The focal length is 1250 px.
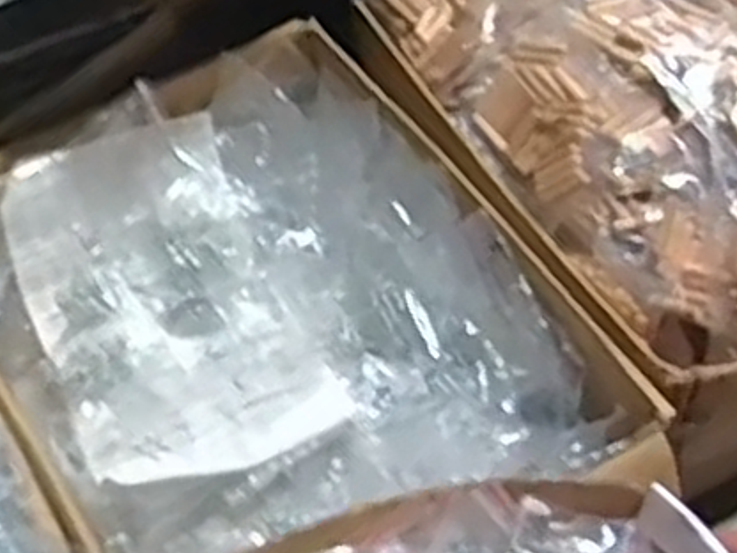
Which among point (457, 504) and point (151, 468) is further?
point (151, 468)

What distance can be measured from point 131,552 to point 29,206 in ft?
0.62

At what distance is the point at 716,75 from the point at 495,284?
15.1 centimetres

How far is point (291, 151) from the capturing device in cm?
68.2

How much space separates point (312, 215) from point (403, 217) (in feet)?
0.17

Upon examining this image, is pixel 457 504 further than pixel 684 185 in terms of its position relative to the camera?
No

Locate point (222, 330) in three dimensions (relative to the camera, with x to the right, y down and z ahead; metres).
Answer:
(-0.075, 0.028, 0.653)

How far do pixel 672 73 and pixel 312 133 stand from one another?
191 mm

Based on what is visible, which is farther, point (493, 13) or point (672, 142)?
point (493, 13)

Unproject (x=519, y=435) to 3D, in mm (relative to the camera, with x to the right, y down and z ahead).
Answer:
(75, 78, 613)

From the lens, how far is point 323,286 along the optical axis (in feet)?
2.17

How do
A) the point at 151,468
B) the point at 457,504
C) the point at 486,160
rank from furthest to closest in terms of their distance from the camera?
the point at 486,160, the point at 151,468, the point at 457,504

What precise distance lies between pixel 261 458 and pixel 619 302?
0.19 m

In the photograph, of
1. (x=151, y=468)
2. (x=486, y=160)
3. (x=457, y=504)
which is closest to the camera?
(x=457, y=504)

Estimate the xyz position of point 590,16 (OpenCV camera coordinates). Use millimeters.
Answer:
(118, -137, 657)

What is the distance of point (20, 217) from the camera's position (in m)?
0.65

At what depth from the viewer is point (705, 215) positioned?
1.996 feet

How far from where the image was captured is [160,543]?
0.59 meters

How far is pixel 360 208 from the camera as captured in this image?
0.66 metres

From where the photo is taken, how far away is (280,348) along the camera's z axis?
0.64m

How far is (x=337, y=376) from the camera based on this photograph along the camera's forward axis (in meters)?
0.63

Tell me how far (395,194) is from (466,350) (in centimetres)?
9.0

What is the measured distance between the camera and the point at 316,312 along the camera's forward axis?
65.0cm
